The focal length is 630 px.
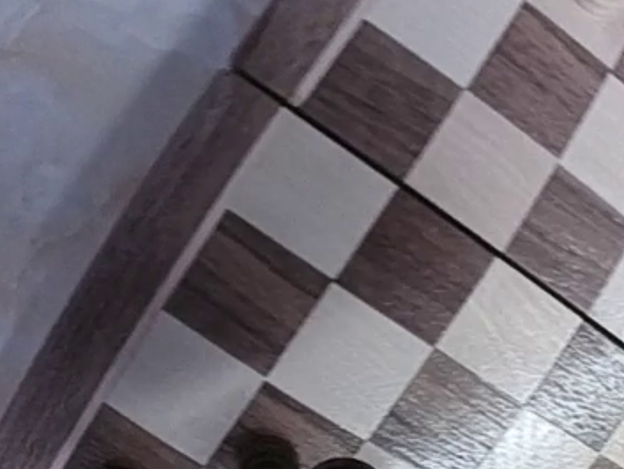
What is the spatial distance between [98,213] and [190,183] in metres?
0.04

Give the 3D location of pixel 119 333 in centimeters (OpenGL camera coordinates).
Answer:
(-4.8, -2.5, -15.0)

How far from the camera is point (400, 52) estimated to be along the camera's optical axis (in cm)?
14.7

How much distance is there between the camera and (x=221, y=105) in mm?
146

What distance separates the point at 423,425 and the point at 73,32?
14.7cm

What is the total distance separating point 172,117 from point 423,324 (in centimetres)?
8.9

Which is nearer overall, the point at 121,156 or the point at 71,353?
the point at 71,353

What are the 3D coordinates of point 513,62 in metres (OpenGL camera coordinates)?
(0.051, 0.043, -0.148)

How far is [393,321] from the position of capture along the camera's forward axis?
15.2cm

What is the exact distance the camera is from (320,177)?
14.8 cm

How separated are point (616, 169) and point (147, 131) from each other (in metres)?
0.13

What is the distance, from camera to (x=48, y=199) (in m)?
0.17

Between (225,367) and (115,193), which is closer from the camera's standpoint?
(225,367)

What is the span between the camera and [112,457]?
152 millimetres

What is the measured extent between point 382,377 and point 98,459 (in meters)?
0.08

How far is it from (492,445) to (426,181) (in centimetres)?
7.2

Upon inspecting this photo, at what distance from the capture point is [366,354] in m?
0.15

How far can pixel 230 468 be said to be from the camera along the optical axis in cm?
15.3

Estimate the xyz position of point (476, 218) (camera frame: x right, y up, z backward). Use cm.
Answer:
(4.1, 0.4, -15.1)

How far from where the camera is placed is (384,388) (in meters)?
0.15
